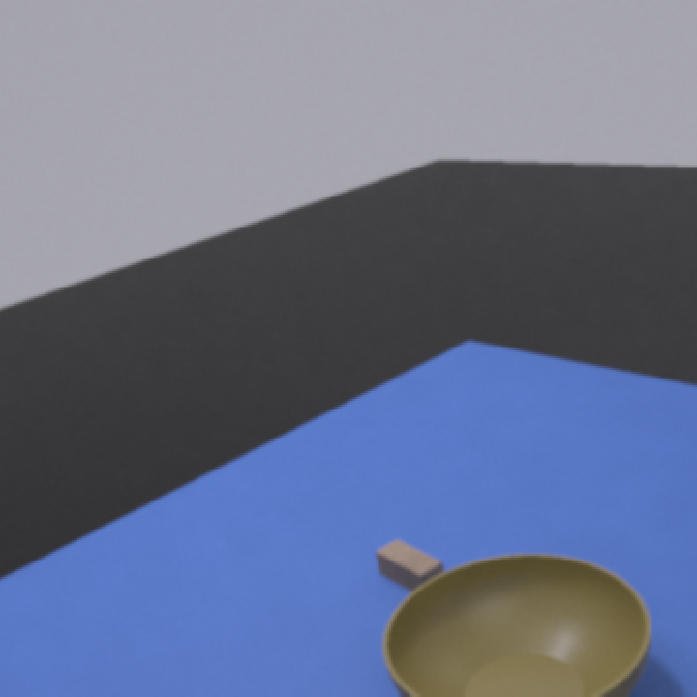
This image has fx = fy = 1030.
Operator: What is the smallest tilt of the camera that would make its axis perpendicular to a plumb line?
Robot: 20°.
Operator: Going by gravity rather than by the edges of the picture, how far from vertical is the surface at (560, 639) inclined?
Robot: 60°.
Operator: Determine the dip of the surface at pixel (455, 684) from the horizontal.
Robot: 28°.
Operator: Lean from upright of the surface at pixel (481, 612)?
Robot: 46°.
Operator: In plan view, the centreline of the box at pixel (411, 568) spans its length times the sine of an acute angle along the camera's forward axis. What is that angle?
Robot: 53°.
